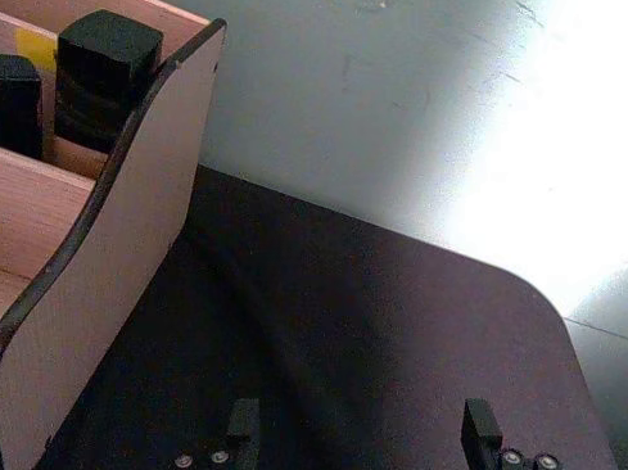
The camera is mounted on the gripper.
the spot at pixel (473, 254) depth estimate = 17.4 inches.
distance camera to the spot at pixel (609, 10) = 12.4 inches.
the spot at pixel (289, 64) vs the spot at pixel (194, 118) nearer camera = The spot at pixel (194, 118).
